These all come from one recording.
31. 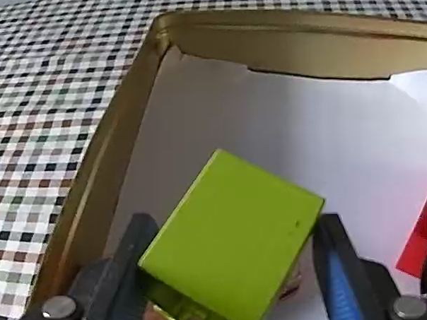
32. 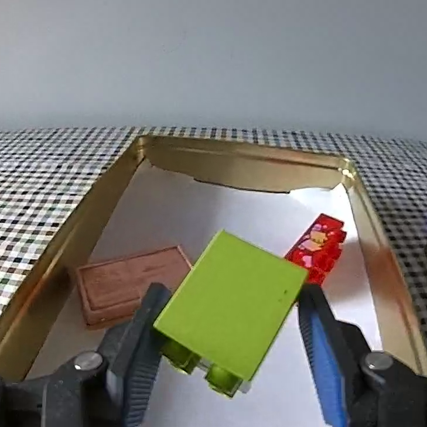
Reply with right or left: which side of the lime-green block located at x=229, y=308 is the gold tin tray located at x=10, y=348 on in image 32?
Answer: left
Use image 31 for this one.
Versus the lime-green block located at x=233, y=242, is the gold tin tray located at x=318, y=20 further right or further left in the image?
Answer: right
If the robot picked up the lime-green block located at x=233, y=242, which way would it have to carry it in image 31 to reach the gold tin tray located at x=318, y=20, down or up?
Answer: up
